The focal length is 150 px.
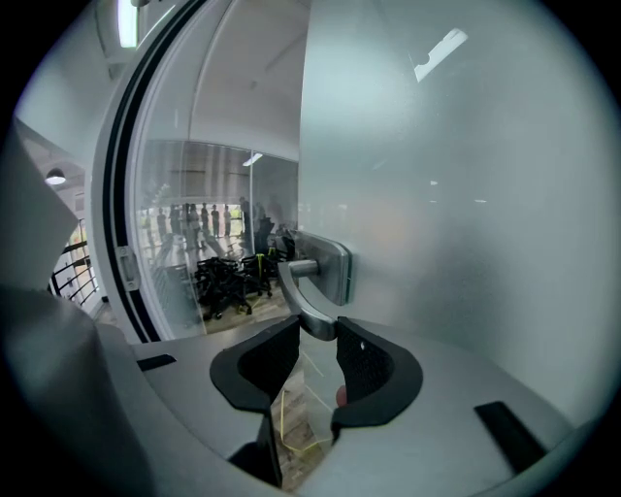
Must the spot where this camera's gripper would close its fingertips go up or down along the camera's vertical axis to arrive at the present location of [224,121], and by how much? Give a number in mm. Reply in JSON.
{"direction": "up", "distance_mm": 2006}

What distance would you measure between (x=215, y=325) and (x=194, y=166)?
2162mm

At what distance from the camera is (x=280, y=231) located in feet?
9.447

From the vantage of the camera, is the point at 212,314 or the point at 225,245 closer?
the point at 212,314

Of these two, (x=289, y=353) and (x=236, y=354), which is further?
(x=289, y=353)

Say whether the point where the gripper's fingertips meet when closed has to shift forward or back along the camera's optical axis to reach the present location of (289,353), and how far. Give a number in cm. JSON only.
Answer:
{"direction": "back", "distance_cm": 2.3}

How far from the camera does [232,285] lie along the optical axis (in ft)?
4.992

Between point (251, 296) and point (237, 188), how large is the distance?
68.01 inches

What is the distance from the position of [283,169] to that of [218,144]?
1.272m

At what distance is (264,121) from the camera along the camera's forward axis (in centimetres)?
212.3

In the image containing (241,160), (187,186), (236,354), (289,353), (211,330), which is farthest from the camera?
(241,160)

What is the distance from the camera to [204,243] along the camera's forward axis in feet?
6.383

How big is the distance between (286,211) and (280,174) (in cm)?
74.4

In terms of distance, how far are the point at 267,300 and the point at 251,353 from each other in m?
1.786

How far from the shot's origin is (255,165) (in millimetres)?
2301

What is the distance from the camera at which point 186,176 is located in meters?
1.618

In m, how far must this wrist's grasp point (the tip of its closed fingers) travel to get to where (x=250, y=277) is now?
1.889

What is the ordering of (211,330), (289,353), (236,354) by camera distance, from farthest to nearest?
(211,330), (289,353), (236,354)

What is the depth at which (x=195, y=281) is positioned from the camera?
5.669 ft

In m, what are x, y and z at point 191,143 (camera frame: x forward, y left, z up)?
(1.507, 1.772, 1.498)

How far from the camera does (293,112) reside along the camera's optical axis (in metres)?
2.427

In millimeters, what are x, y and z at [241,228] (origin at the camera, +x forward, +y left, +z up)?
(2343, 1226, 293)

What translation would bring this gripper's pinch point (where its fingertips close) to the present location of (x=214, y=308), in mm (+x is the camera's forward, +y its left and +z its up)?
(1230, 1048, -618)

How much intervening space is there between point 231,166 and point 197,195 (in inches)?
28.14

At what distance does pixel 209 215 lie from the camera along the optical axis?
1961mm

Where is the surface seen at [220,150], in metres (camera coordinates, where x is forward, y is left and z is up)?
(1.853, 1.458, 1.499)

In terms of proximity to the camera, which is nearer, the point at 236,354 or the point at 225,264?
the point at 236,354
